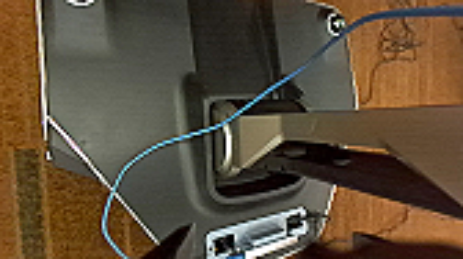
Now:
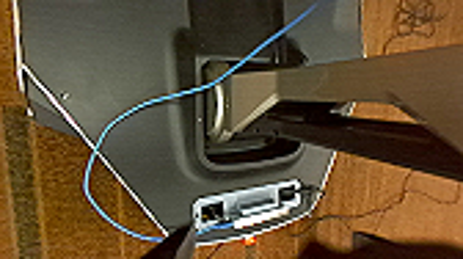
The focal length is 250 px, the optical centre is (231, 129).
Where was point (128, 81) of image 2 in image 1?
[142, 124]
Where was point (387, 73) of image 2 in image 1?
[377, 122]
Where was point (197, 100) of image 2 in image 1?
[205, 140]
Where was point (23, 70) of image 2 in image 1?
[48, 121]
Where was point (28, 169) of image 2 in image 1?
[38, 210]
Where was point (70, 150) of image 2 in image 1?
[78, 188]
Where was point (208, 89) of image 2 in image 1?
[215, 130]
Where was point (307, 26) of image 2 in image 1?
[300, 63]
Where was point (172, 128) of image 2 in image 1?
[183, 165]
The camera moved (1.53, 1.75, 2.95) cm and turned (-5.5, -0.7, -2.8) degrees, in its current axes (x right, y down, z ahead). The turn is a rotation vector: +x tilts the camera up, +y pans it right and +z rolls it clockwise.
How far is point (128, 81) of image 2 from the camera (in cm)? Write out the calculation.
Same point in image 1: (142, 124)
Lens distortion: small
Corrected for the turn = (142, 124) rotated by (5.5, 0.7, 2.8) degrees = (146, 96)
Parallax in x = 146 − 128 = 18 px
Pixels from centre = 146 − 231 = -85 px
Depth = (focal length × move right − pixels from centre × move ahead) / parallax = (250 × 1.53 − (-85) × 2.95) / 18 = (382.5 − (-250.75)) / 18 = 633.25 / 18 = 35.2 cm
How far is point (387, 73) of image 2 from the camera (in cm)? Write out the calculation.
Same point in image 1: (377, 122)
Lens distortion: small
Corrected for the turn = (377, 122) rotated by (5.5, 0.7, 2.8) degrees = (383, 105)
Parallax in y = 105 − 73 = 32 px
Pixels from centre = 105 − 129 = -24 px
Depth = (focal length × move down − pixels from centre × move ahead) / parallax = (250 × 1.75 − (-24) × 2.95) / 32 = (437.5 − (-70.8)) / 32 = 508.3 / 32 = 15.9 cm
